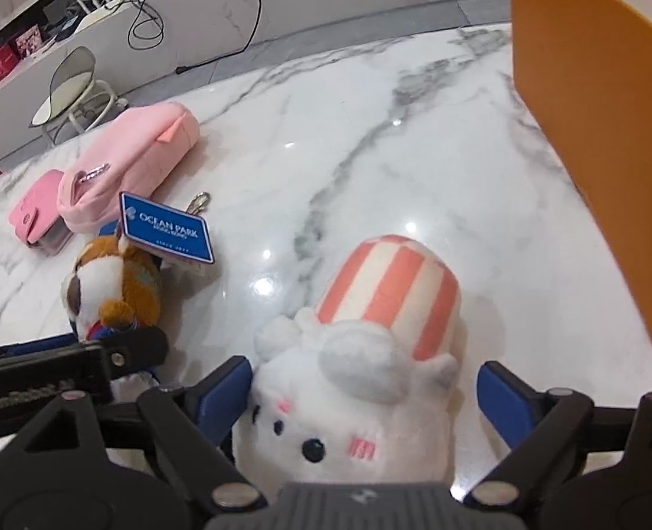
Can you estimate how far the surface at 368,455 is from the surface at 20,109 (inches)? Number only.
77.8
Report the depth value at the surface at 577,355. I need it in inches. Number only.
6.8
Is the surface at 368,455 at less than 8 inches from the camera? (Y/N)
Y.
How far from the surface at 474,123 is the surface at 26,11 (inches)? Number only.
78.8
